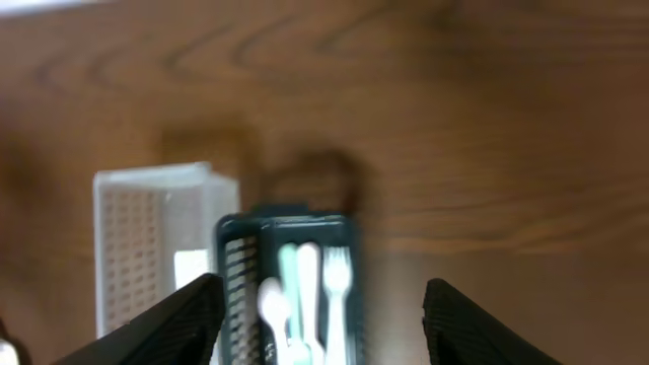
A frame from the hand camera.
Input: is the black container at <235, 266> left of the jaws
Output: Yes.
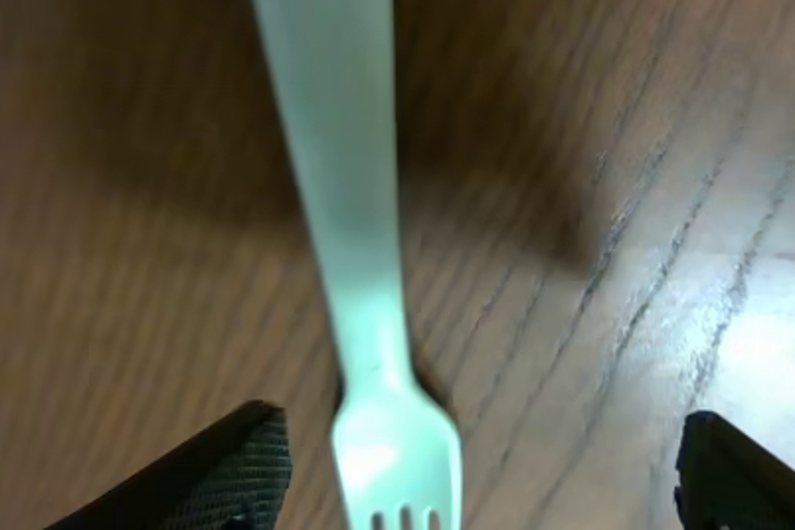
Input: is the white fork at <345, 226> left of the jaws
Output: Yes.
